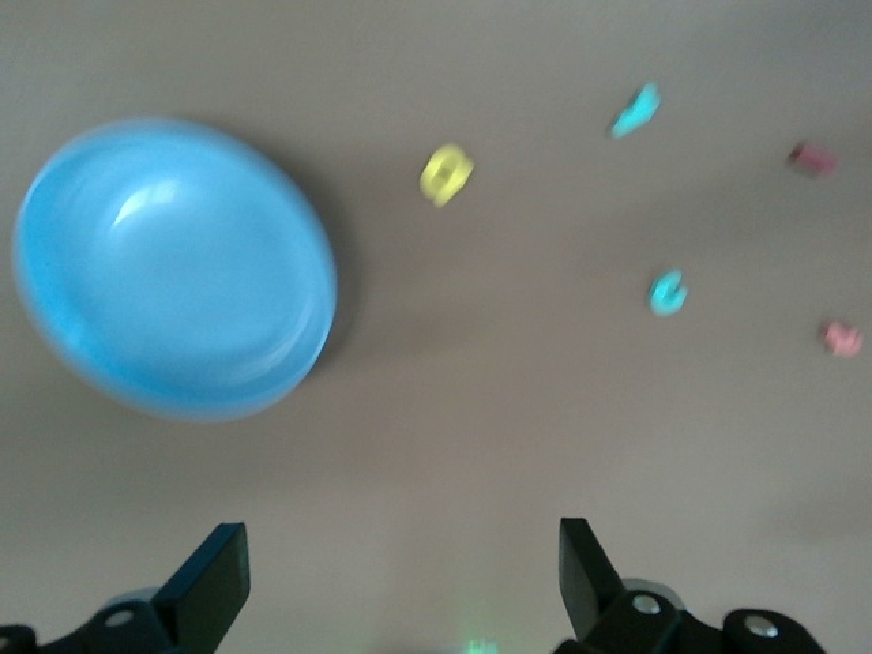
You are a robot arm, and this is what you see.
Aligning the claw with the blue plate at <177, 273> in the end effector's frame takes 16.8 cm left and 8.6 cm up.
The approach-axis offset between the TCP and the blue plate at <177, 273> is 20.1 cm.
